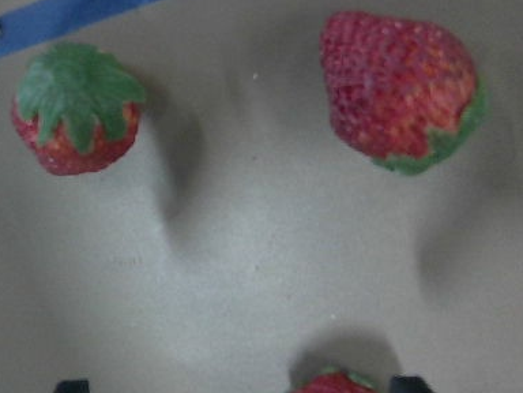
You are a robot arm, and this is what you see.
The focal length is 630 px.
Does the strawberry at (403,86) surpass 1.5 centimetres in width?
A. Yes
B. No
A. Yes
